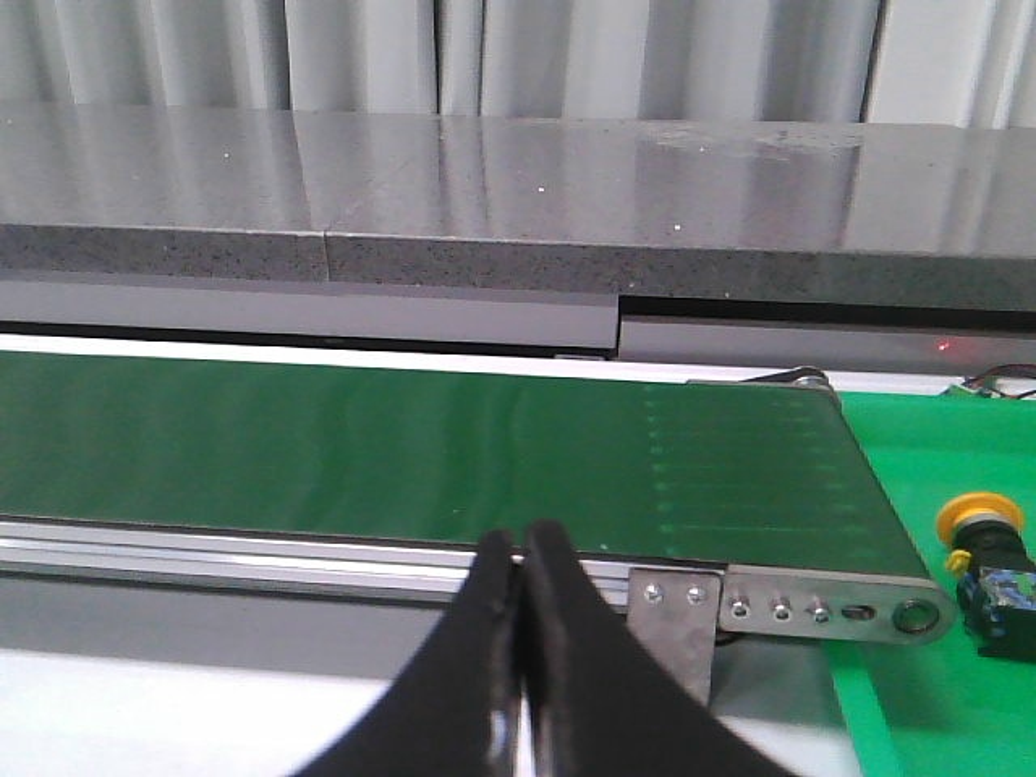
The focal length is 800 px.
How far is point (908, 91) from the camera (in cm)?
107.5
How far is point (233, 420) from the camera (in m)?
0.390
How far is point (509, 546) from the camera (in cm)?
10.7
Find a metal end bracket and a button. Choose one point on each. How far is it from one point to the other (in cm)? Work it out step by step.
Metal end bracket: at (810, 604), depth ≈ 29.0 cm
Button: at (988, 556), depth ≈ 36.2 cm
Offset across the image ≈ 10.7 cm
Depth offset = 36.2 - 29.0 = 7.2 cm
Distance = √(offset across the image² + depth offset²) = √(10.7² + 7.2²) = 12.9 cm
